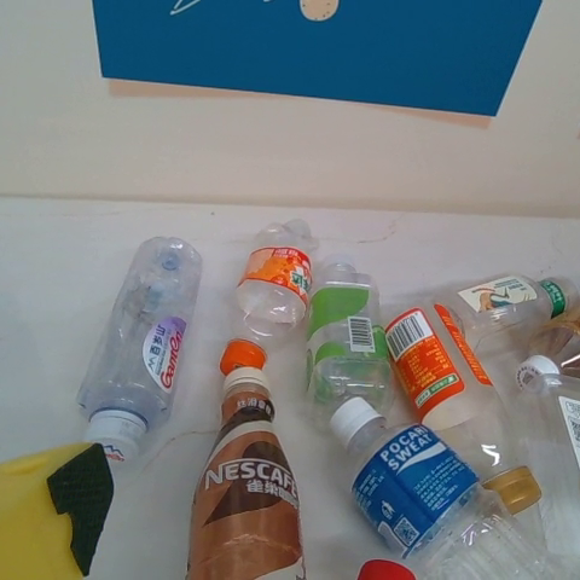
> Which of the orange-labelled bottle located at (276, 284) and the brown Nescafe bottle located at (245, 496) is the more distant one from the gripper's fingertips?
the orange-labelled bottle
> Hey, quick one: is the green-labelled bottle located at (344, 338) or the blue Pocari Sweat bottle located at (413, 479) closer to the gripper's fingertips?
the blue Pocari Sweat bottle
